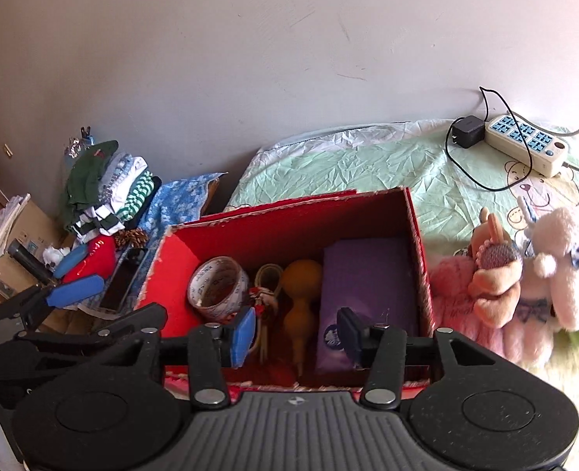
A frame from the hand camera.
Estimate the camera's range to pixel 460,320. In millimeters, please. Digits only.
239
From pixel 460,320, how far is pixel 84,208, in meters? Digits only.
0.765
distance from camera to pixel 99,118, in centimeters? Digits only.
72.5
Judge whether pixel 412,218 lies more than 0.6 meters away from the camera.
nope
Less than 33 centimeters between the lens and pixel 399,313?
yep
